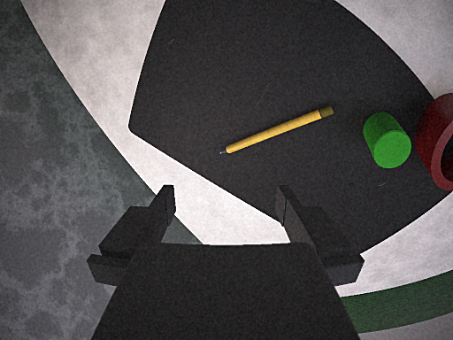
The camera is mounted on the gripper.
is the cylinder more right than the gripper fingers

Yes

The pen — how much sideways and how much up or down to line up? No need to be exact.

60 mm to the right, then 38 mm up

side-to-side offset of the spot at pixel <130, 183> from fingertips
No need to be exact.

235 mm to the left

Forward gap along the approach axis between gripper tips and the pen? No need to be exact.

94 mm

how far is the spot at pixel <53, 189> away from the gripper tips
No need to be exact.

392 mm

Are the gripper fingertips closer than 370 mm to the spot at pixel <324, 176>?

Yes

